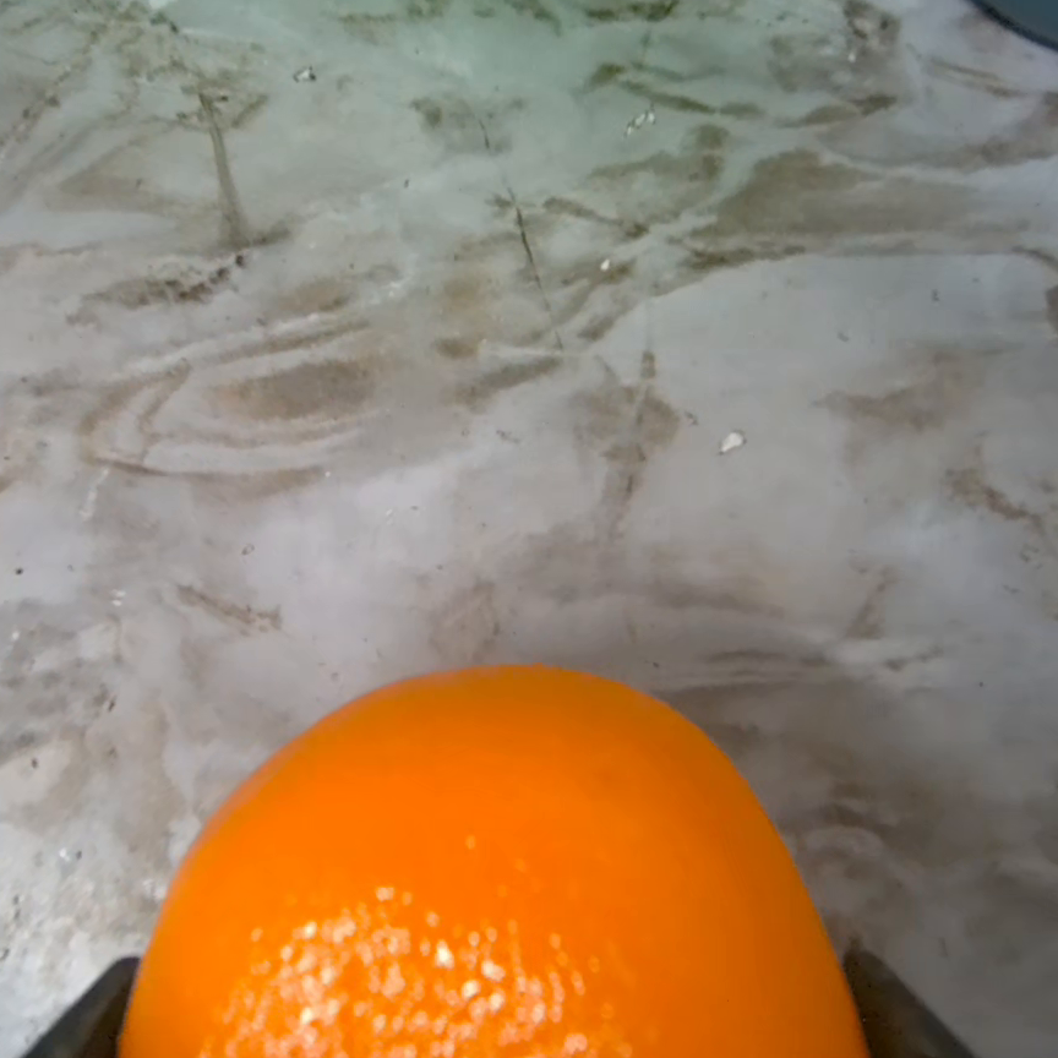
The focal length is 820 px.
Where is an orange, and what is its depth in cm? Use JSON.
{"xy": [492, 1032], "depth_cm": 6.6}
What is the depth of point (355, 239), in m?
0.148
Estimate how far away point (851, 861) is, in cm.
11.9
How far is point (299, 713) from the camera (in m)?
0.129
